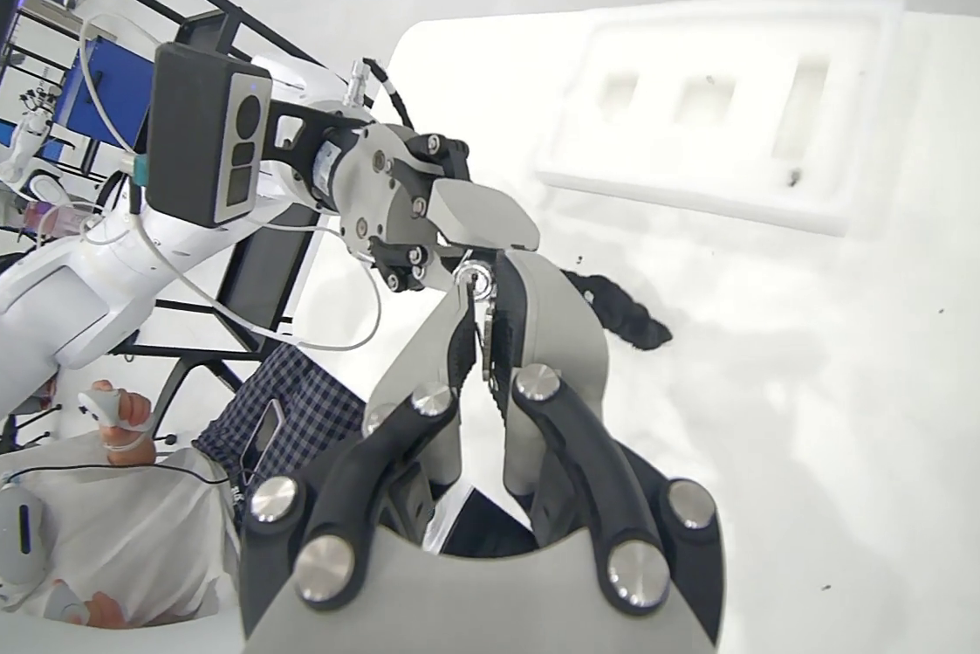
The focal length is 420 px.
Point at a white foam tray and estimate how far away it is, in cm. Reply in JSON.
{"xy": [720, 126], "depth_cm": 38.8}
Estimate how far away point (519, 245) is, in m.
0.200
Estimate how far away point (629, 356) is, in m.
0.424
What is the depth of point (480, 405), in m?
0.505
